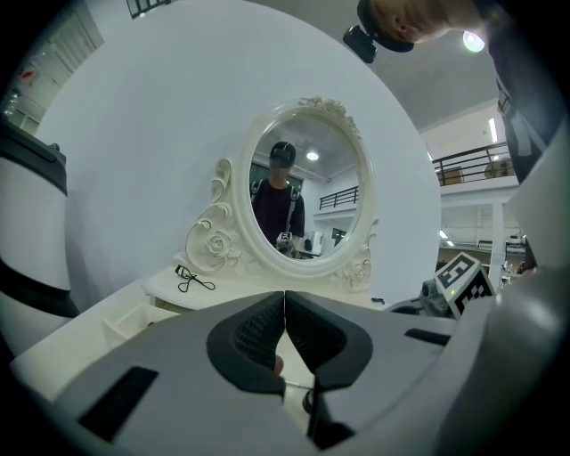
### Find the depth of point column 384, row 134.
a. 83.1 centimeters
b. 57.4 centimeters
b

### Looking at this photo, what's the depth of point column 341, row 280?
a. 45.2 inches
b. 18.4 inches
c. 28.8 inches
b

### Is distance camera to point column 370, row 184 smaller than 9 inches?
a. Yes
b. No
b

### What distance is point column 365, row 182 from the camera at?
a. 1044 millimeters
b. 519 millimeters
b

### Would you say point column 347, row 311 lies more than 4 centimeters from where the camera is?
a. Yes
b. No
a

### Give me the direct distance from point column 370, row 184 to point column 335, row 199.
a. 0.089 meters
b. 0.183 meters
b

